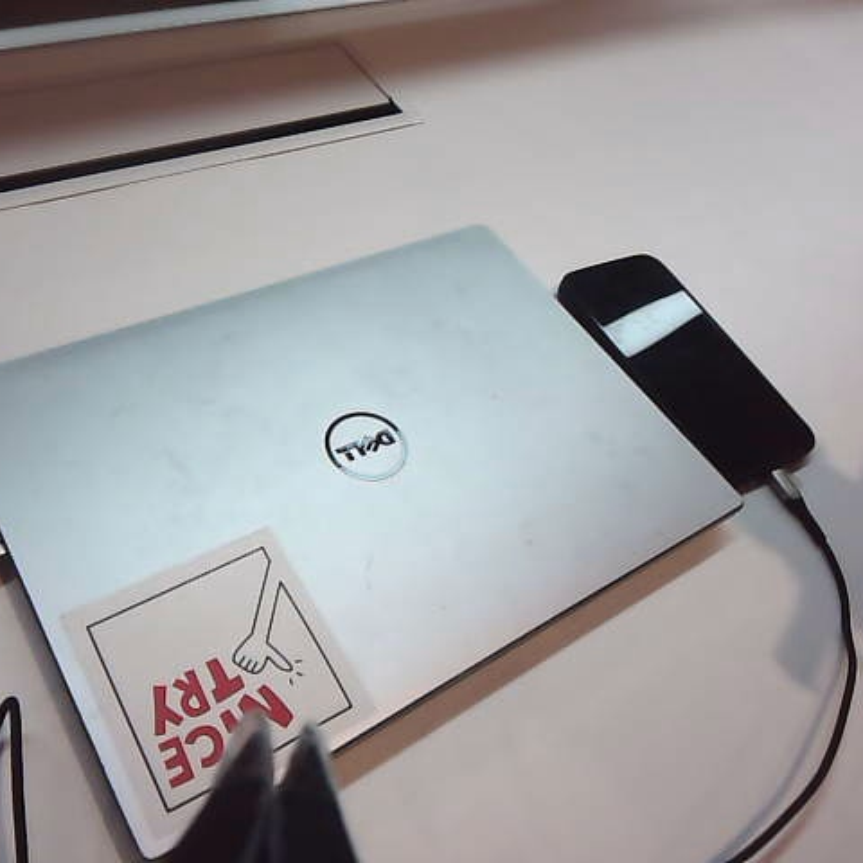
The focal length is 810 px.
Query: Determine if the end effector, advanced 5.4 inches along its pointing direction, would still be short of the laptop @ column 295, row 498.
Result: Yes
